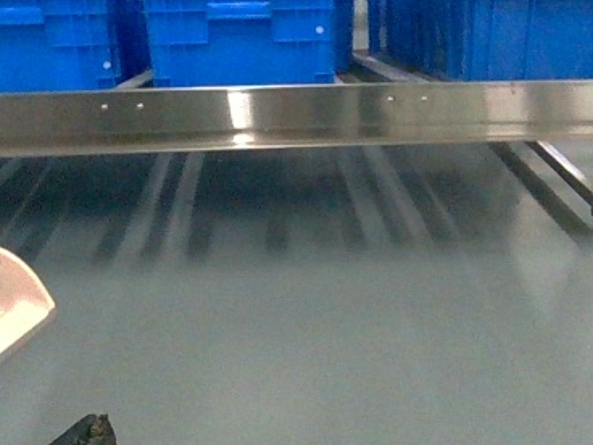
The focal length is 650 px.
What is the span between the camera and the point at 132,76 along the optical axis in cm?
132.0

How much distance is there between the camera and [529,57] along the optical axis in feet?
3.722

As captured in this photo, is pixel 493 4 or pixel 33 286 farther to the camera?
pixel 493 4

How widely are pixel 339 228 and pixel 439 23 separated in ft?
1.501

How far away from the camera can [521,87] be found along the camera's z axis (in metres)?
1.113

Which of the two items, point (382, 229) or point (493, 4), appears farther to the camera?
point (382, 229)

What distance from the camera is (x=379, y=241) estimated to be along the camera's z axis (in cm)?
135.9

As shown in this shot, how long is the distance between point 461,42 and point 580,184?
22.03 inches

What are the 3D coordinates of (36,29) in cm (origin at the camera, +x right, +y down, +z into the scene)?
(-43.3, -31.8, 112.6)

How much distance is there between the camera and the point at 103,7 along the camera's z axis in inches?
44.18

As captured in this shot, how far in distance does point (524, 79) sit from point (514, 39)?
0.229 feet

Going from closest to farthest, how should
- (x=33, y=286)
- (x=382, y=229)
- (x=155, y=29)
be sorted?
1. (x=33, y=286)
2. (x=155, y=29)
3. (x=382, y=229)

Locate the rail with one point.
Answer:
(271,113)

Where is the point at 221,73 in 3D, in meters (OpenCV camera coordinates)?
(-0.123, -0.244, 1.104)

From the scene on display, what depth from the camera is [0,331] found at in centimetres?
28.2

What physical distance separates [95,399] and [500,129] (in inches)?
31.35

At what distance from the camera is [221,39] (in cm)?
109.0

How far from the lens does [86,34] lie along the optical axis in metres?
1.138
